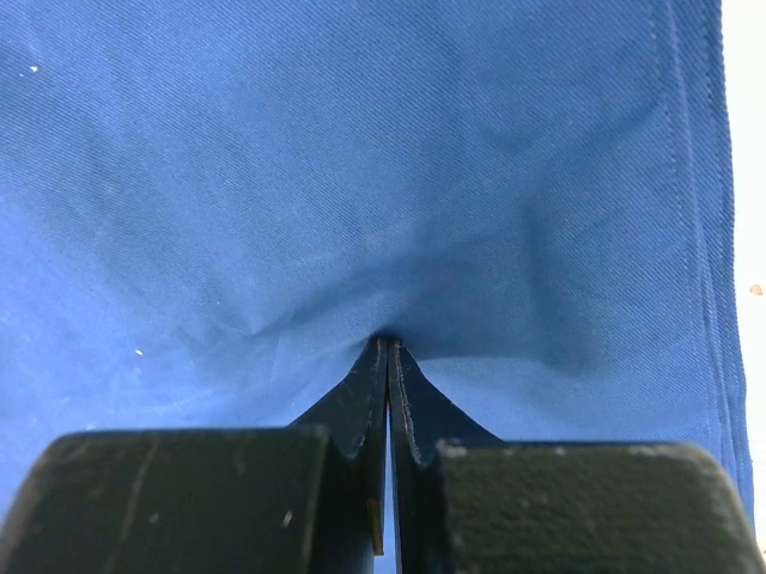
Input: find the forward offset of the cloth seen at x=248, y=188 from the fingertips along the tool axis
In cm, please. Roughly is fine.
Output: Looks like 1 centimetre.
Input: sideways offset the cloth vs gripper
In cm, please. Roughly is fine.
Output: Roughly 3 centimetres left.
